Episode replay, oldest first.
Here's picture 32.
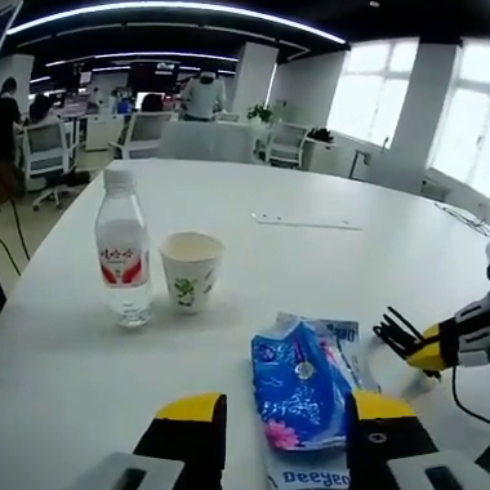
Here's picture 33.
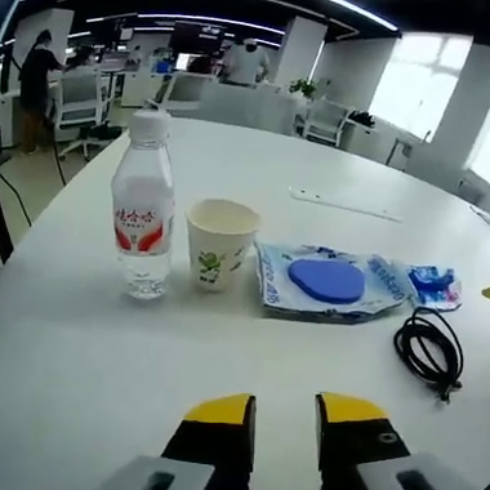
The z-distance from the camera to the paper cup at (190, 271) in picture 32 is 277 mm.
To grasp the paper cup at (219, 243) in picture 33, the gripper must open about 59 mm.
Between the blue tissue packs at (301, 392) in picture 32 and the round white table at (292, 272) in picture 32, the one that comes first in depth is the blue tissue packs.
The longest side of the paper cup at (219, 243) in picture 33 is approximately 98 mm.
